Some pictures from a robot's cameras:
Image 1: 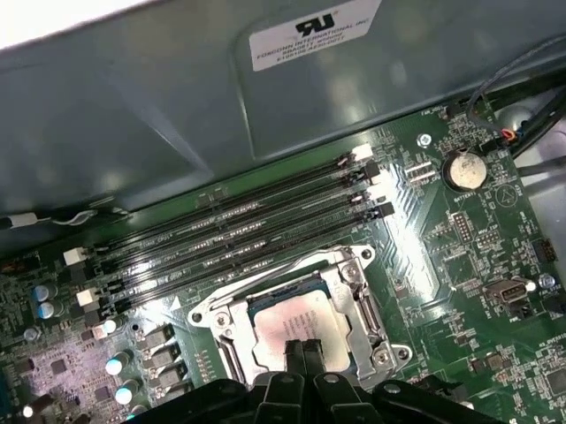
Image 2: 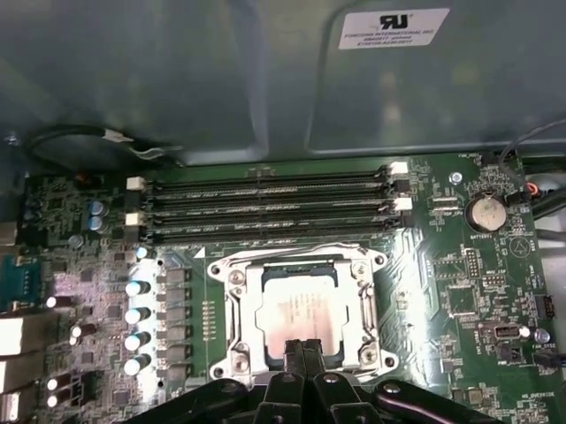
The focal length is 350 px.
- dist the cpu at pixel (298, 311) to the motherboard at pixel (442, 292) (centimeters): 8.5
